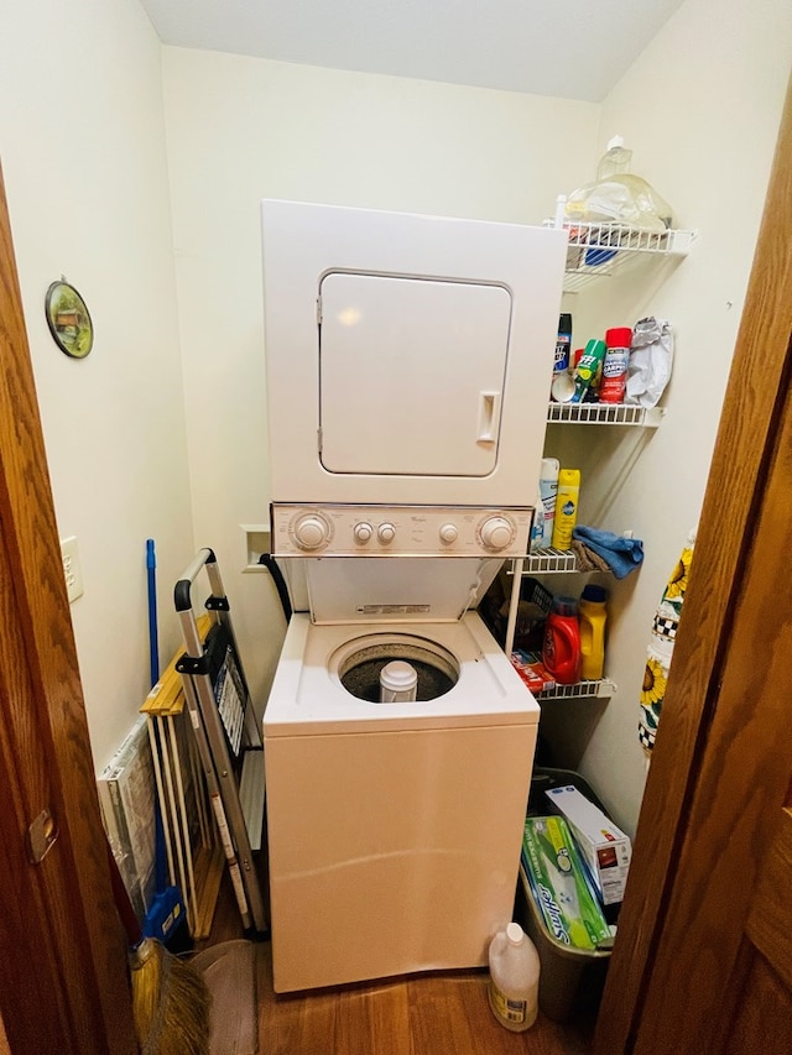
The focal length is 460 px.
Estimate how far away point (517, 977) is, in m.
1.24
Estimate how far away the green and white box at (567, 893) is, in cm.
134.1
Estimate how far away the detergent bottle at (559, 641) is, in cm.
154.9
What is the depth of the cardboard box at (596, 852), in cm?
134.5
